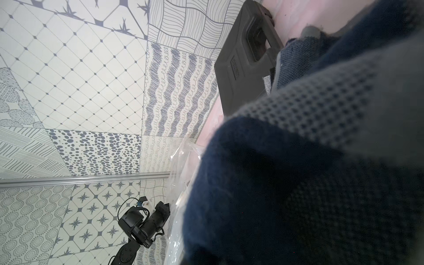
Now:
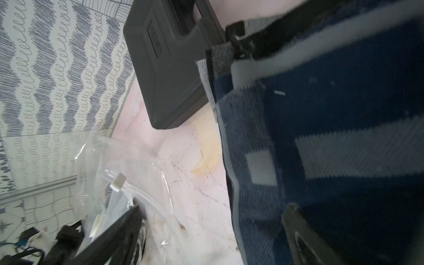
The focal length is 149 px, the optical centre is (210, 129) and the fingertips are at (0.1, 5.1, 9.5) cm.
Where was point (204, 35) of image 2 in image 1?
[270, 58]
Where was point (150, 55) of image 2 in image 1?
[230, 78]
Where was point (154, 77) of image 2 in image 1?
[232, 94]
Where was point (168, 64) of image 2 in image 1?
[243, 83]
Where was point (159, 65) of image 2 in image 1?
[237, 85]
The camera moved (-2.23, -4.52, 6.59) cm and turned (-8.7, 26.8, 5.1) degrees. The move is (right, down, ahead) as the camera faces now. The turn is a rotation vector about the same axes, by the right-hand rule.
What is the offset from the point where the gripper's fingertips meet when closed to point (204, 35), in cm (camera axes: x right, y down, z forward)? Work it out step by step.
Same point in image 1: (270, 58)
Lens distortion: small
With the camera's turn undone = (270, 58) rotated by (8.7, -26.8, -5.1) degrees = (192, 31)
Shift in x = 192 - 204 = -12 px
Pixels from centre = 192 - 210 = -18 px
Depth = (focal length * move right - pixels from centre * move ahead) / shift = (149 * (-2.23) - (-18) * 6.59) / (-12) = (-332.27 - (-118.62)) / (-12) = -213.65 / (-12) = 17.8 cm
Right of the camera: about -0.7 cm
Down from the camera: about -10.6 cm
Offset = (right, down, depth) - fingertips = (-0.7, -10.6, 17.8) - (0.1, 5.1, 9.5) = (-0.8, -15.7, 8.3) cm
Is that point where the fingertips would close? no
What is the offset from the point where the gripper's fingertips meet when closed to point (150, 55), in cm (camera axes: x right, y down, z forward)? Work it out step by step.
Same point in image 1: (230, 78)
Lens distortion: small
With the camera's turn undone = (230, 78) rotated by (8.7, -26.8, -5.1) degrees = (150, 48)
Shift in y = 48 - 55 = -7 px, too small to triangulate
Depth by eye: about 25.9 cm
Right of the camera: about -10.5 cm
Down from the camera: about -12.2 cm
Offset = (right, down, depth) - fingertips = (-10.5, -12.2, 25.9) - (0.1, 5.1, 9.5) = (-10.6, -17.3, 16.4) cm
Is that point where the fingertips would close? no
